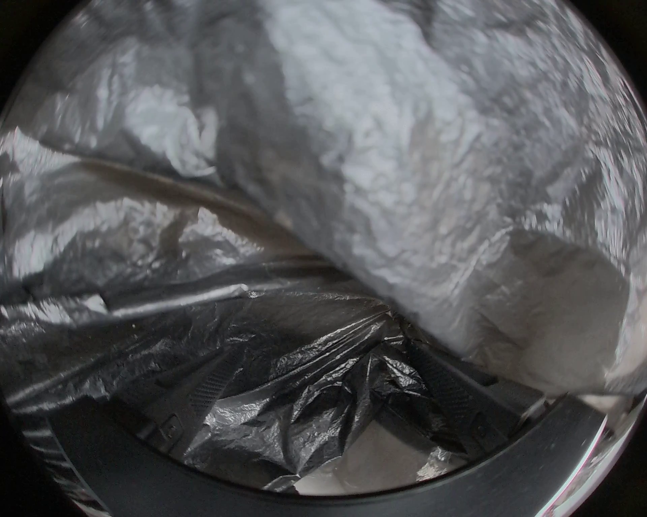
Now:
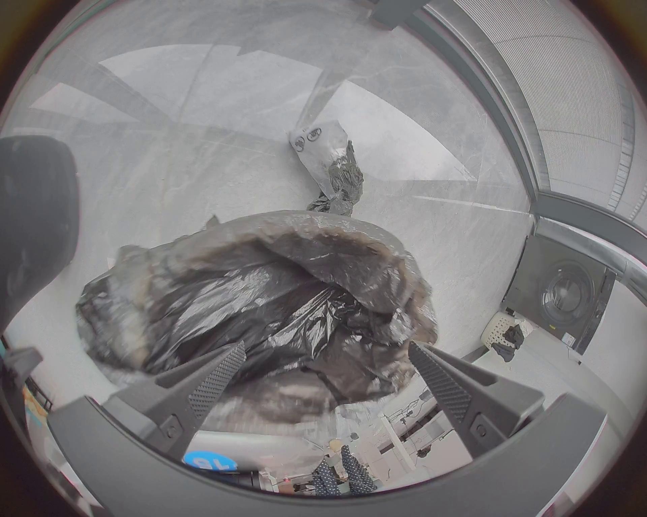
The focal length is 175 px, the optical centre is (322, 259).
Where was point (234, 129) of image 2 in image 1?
out of view
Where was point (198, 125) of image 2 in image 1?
out of view
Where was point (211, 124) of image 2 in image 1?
out of view
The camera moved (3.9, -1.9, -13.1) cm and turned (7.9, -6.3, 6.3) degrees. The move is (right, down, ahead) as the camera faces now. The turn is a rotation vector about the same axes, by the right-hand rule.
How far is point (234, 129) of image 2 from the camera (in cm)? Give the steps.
Same point in image 1: out of view, so can't triangulate
Estimated depth: about 21.7 cm
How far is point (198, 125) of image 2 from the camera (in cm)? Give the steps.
Same point in image 1: out of view, so can't triangulate
Estimated depth: about 19.6 cm
